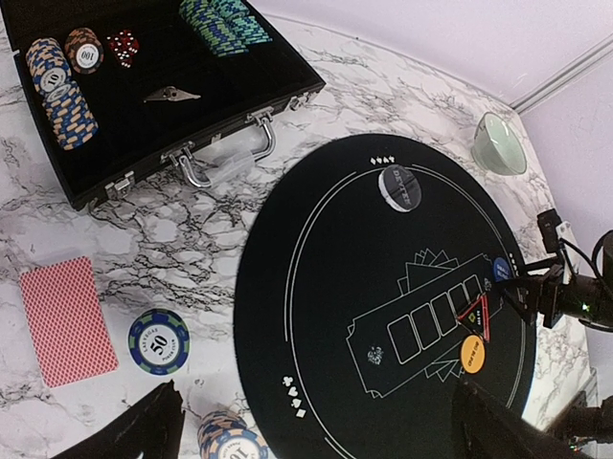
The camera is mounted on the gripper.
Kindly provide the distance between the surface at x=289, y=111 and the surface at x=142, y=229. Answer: 212 mm.
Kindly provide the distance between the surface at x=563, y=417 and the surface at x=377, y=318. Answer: 510 mm.
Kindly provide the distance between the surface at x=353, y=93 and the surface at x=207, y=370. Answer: 385 mm.
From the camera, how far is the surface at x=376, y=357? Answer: 303 mm.
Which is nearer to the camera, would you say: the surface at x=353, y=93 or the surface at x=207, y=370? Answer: The surface at x=207, y=370.
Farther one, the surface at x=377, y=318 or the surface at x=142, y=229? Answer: The surface at x=377, y=318.
